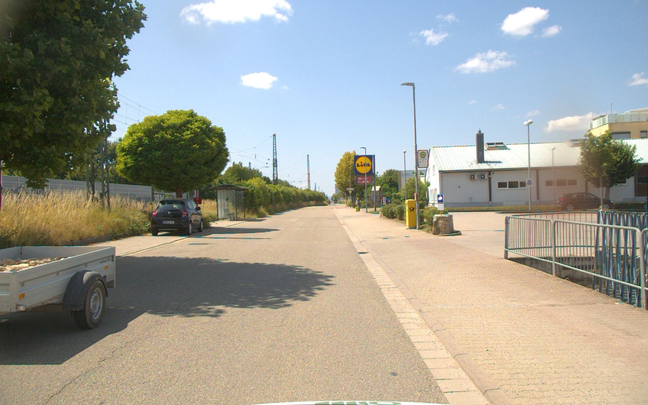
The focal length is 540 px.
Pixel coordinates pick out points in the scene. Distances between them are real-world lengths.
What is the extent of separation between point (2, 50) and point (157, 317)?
6.01 meters

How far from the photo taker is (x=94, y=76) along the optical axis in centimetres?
1318

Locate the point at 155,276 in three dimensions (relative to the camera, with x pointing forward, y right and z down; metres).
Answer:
(10.90, -3.48, 1.47)

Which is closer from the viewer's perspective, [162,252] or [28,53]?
[28,53]

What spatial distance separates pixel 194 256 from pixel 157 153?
12.9m

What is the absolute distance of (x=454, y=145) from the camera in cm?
6887

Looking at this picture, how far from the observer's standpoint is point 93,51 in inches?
429

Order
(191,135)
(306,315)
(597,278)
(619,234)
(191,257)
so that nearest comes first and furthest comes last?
1. (306,315)
2. (619,234)
3. (597,278)
4. (191,257)
5. (191,135)

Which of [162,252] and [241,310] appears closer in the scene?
[241,310]

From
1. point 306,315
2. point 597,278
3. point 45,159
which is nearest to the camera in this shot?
point 306,315

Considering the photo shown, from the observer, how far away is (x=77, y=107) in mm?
12151

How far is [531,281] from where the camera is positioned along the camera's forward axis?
948 centimetres

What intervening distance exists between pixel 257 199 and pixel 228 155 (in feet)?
69.5

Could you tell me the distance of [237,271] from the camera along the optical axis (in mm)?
11483

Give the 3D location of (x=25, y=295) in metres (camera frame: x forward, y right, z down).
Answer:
(5.93, -3.31, 1.00)

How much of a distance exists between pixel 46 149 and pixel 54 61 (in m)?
2.61

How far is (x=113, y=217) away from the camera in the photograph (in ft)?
72.0

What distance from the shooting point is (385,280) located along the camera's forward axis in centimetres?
1018

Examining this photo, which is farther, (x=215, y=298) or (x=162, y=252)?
(x=162, y=252)

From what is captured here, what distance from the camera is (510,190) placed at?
194ft

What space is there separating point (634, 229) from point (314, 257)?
825cm

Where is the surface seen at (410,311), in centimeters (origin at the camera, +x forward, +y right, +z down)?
(740, 111, 146)

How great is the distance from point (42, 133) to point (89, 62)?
1988 mm
